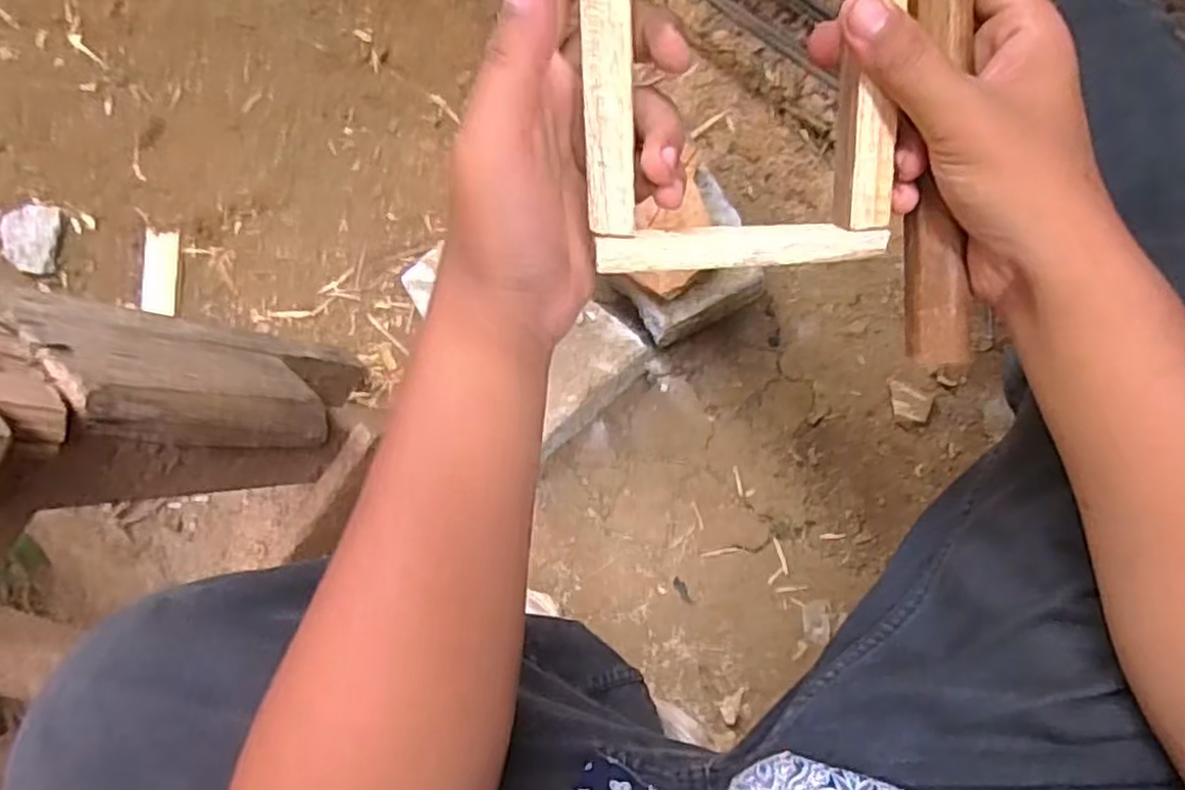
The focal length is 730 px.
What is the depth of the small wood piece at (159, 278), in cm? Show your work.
Opposite edges: (163, 231), (158, 315)
Physical size ≈ 9.1 cm
Size in the image = √((163 - 158)² + (315 - 231)²) = 84 px
Depth = focal length × physical size / size in the image = 730 × 9.1 / 84 = 79.1 cm
